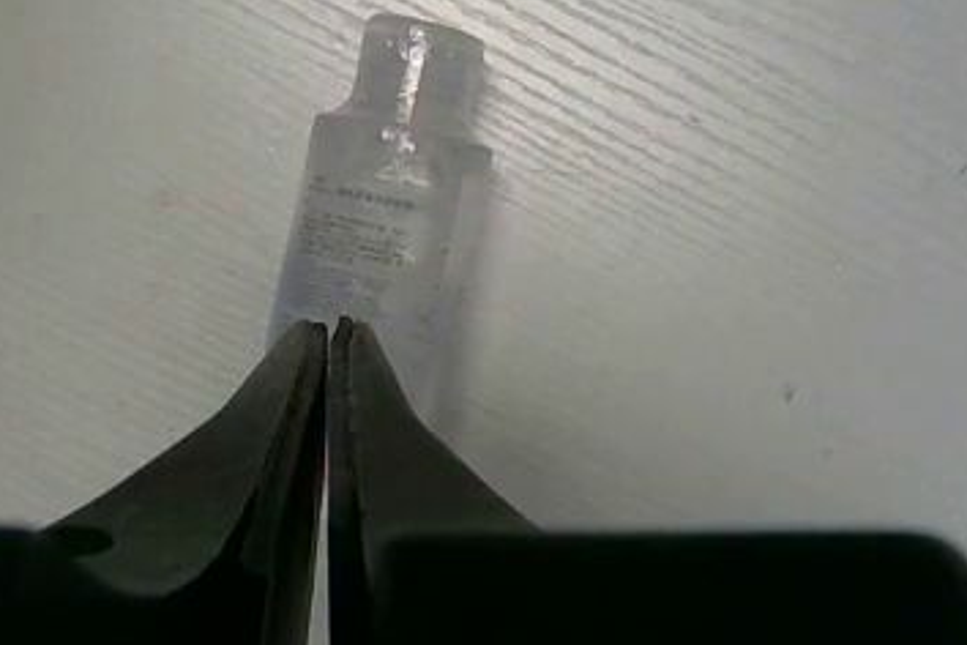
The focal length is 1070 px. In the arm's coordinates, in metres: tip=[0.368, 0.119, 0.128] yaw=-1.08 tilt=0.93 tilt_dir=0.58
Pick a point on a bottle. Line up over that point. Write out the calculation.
Bottle: at (394, 184)
Going straight down, the gripper lands at: (392, 320)
Offset right in the image ≈ 0.000 m
Offset up in the image ≈ 0.028 m
Image right, in the arm's axes = (cos(yaw), sin(yaw)) = (cos(-1.08), sin(-1.08)) = (0.471, -0.882)
Image up, in the arm's axes = (-sin(yaw), cos(yaw)) = (0.882, 0.471)
Move = offset right × image right + offset up × image up = 0.000 × (0.471, -0.882) + 0.028 × (0.882, 0.471) = (0.025, 0.013) m
Target = tip + move = (0.368, 0.119) + (0.025, 0.013) = (0.393, 0.132) m
Length of the move = √(0.025² + 0.013²) = 0.028 m
Already lined up (within 0.02 m)? 0.028 ≥ 0.02, so no
